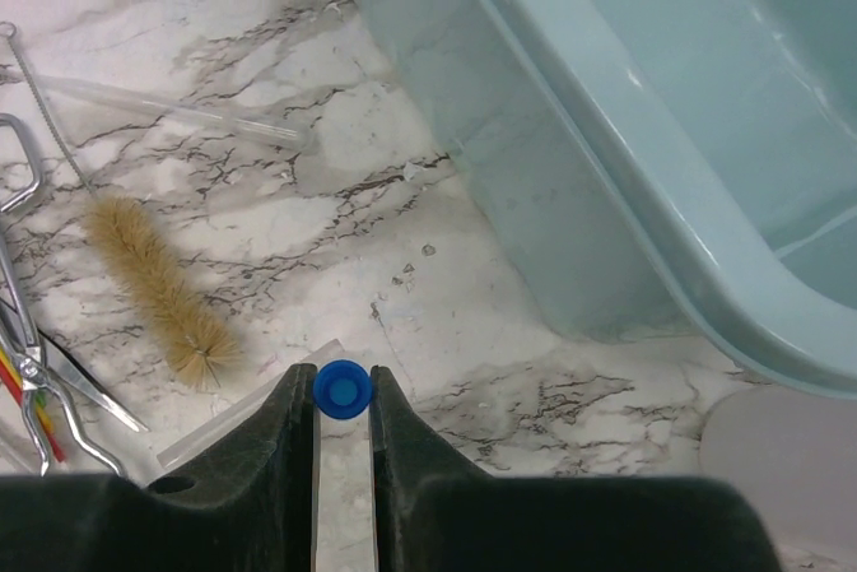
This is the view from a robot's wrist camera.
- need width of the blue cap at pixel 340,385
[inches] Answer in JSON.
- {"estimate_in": 0.5}
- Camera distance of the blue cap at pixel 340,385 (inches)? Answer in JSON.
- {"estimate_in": 4.8}
